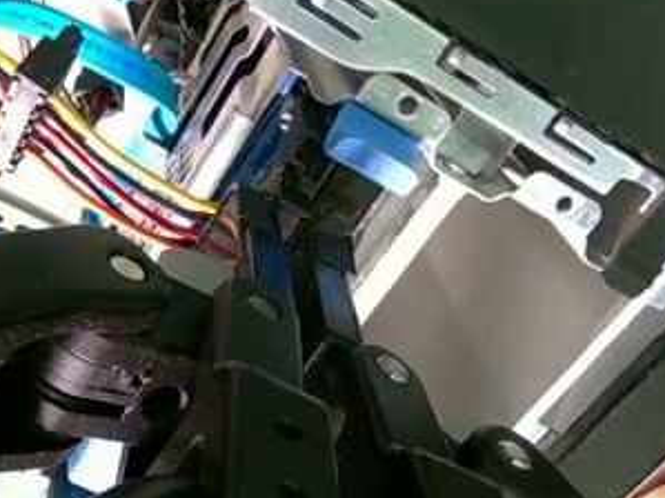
For the spot at pixel x=592, y=121 versus the spot at pixel x=612, y=379, the deeper object is the spot at pixel x=612, y=379.
The spot at pixel x=461, y=381 is at a depth of 235 mm.
In the comparison between the spot at pixel x=452, y=356 and the spot at pixel x=452, y=90, the closer to the camera is the spot at pixel x=452, y=90.
The picture puts the spot at pixel x=63, y=198 at a depth of 316 mm.
The scene depth at the spot at pixel x=376, y=292 is 178 mm.
Measured point to point, the spot at pixel x=461, y=381 and the spot at pixel x=452, y=90 are 108 mm apart.
